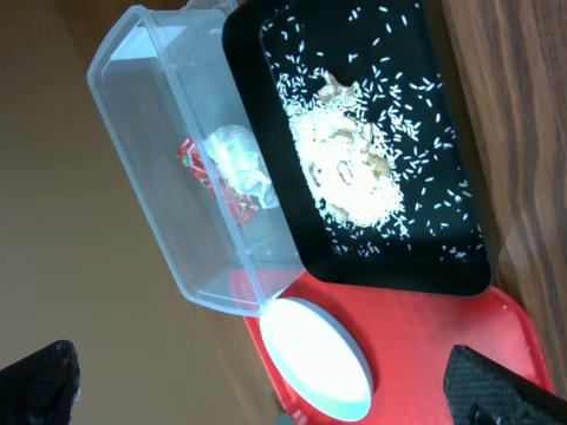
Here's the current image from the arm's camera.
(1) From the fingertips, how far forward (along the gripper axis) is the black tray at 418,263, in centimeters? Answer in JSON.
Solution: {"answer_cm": 22.2}
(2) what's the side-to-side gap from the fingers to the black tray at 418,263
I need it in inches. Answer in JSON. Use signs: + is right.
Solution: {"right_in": 5.6}
